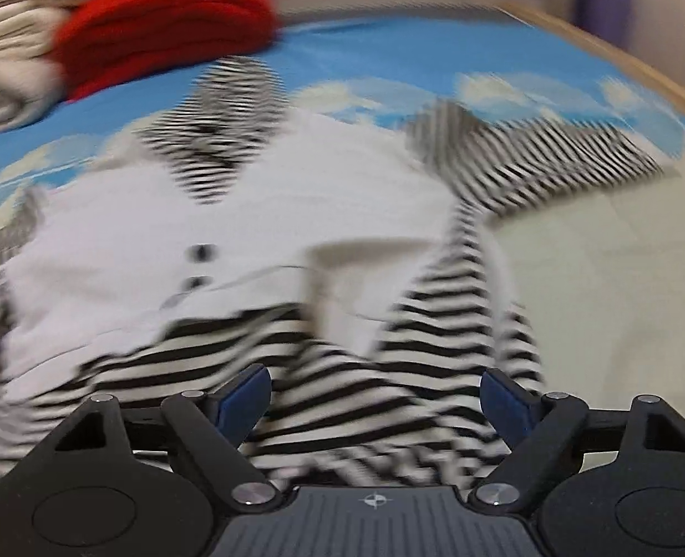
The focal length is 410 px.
Point 30,384 sits 27.2 cm from the camera.
As for point 670,56 and point 359,386, the farther away is point 670,56.
Between point 355,121 and point 69,330, the nearer to the camera turns out to be point 69,330.
Relative to the camera, point 336,132 sits at a depth of 52.3 cm.
Straight-line distance, point 336,132 to point 355,121: 4.5 cm.
Straight-line distance, point 30,384 to point 264,211: 28.2 cm.
Looking through the camera, point 264,211 is about 40.9 cm away.
